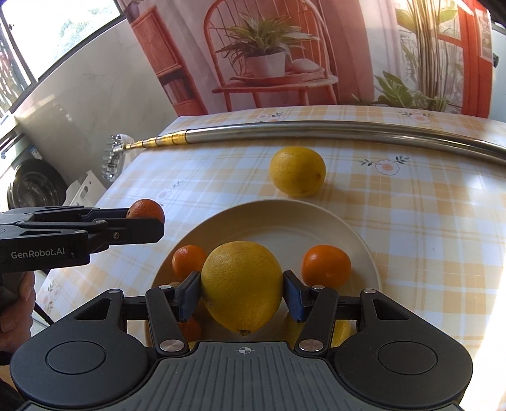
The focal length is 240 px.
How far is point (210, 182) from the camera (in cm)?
33.6
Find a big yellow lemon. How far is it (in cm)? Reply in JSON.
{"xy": [242, 284], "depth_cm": 11.7}
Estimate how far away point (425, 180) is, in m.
0.212
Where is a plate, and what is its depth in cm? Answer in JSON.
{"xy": [278, 227], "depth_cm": 23.1}
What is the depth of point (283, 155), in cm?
23.7
